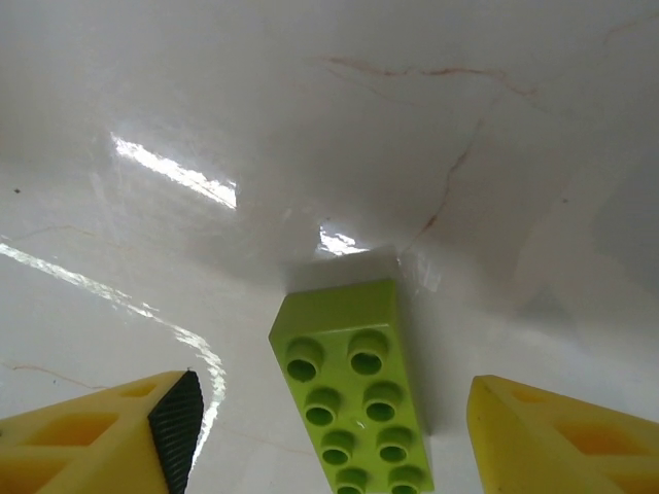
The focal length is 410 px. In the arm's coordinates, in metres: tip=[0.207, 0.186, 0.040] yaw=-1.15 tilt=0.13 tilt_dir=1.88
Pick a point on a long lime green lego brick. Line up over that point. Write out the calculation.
Long lime green lego brick: pixel (335, 337)
Spot straight below the gripper: (337, 368)
Offset right in the picture ≈ -0.001 m
Offset up in the picture ≈ 0.009 m
Picture right, in the arm's axes = (cos(yaw), sin(yaw)) = (cos(-1.15), sin(-1.15)) = (0.408, -0.913)
Picture up, in the arm's axes = (-sin(yaw), cos(yaw)) = (0.913, 0.408)
Move = offset right × picture right + offset up × picture up = -0.001 × (0.408, -0.913) + 0.009 × (0.913, 0.408) = (0.008, 0.005) m
Target = tip + move = (0.207, 0.186) + (0.008, 0.005) = (0.215, 0.191) m
Length of the move = √(0.008² + 0.005²) = 0.009 m
Lined up before moving (within 0.02 m)? 0.009 < 0.02, so yes
